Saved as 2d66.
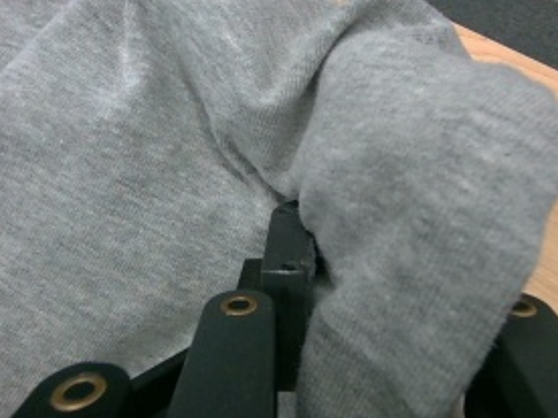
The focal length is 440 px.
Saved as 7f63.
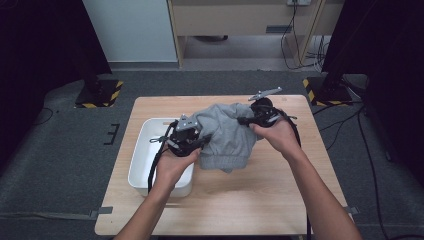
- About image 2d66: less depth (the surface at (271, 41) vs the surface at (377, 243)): surface at (377, 243)
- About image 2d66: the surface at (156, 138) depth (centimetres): 13.0
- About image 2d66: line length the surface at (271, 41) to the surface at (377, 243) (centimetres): 7.2
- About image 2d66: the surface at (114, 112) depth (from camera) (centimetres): 12.7
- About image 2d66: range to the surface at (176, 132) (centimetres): 13.2
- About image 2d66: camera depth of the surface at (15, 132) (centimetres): 12.4
